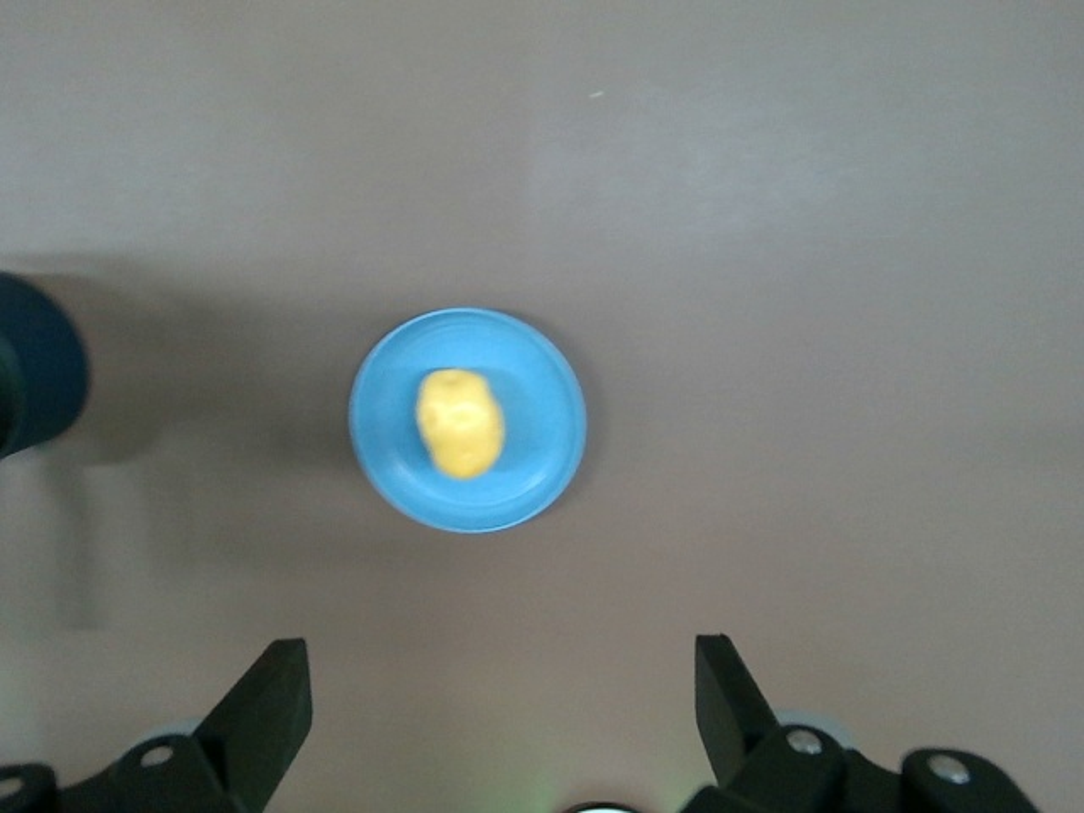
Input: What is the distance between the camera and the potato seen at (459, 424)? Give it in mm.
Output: Approx. 518 mm.
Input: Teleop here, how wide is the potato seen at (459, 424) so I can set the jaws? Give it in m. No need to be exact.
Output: Approx. 0.07 m.
